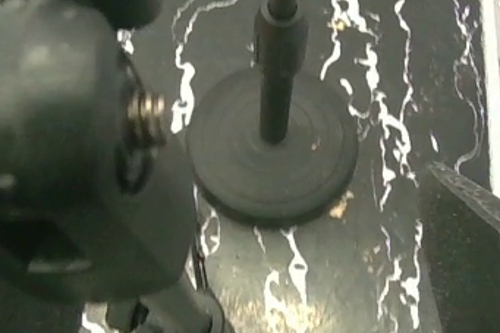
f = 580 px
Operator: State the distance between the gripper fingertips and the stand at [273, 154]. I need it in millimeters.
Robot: Roughly 209 mm
